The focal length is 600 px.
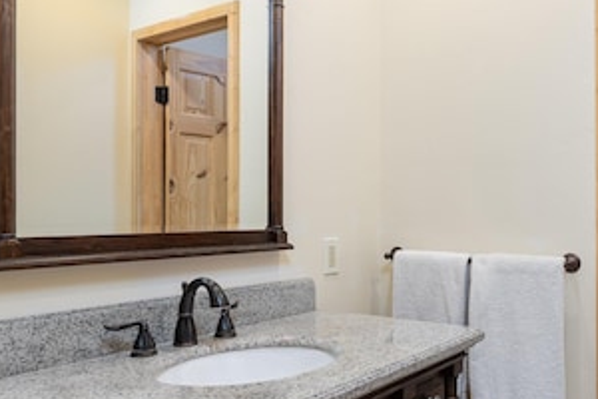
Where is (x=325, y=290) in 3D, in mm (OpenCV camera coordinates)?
(99, 300, 1978)

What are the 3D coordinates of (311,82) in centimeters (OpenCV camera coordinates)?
(5, -38, 196)

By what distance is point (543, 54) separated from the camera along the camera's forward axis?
1775 mm

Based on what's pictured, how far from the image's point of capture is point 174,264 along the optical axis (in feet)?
5.15

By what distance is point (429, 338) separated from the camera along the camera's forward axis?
1401 mm

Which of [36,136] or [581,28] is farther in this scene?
[581,28]

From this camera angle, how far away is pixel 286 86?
1.88 meters

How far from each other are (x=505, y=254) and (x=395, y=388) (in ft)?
2.52

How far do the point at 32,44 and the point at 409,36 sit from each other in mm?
1247

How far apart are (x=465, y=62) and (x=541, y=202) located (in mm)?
545

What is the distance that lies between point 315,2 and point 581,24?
0.85m

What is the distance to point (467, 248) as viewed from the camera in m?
1.93

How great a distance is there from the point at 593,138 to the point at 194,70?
115 centimetres

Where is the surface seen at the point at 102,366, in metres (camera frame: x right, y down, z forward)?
(-0.39, 0.34, 1.30)

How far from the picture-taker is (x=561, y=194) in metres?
1.73

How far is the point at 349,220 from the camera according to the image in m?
2.07

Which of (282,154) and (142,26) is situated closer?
(142,26)

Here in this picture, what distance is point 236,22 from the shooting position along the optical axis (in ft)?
5.69

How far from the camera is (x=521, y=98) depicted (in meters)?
1.82

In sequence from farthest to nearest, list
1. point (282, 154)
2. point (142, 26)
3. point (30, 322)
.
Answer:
point (282, 154) → point (142, 26) → point (30, 322)

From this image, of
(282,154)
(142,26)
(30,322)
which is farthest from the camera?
(282,154)

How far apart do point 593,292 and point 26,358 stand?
1.45 metres

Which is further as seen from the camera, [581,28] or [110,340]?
[581,28]
